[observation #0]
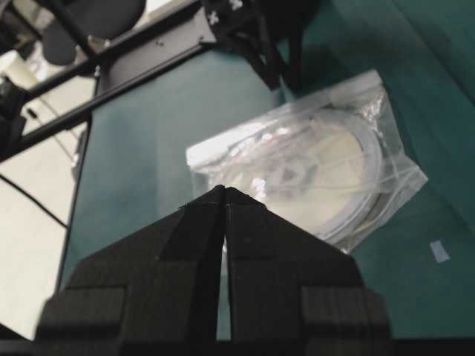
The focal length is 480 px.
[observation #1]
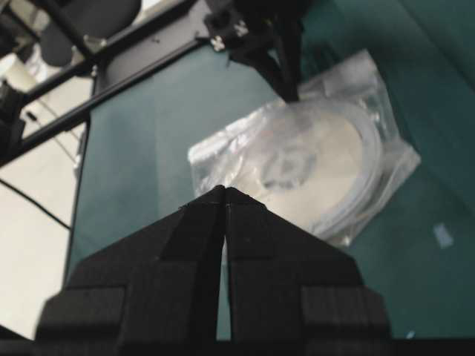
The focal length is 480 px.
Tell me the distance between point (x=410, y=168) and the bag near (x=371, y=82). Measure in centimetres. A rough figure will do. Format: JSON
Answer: {"estimate_cm": 12}
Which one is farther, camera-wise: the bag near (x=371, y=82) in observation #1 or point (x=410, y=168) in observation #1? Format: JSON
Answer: {"estimate": "bag near (x=371, y=82) in observation #1"}
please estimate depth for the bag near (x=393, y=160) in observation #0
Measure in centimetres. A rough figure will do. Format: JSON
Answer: {"estimate_cm": 43}
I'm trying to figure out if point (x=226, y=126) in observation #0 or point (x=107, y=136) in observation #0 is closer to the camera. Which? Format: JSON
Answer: {"estimate": "point (x=226, y=126) in observation #0"}
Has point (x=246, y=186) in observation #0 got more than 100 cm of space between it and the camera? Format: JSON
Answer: {"estimate": false}
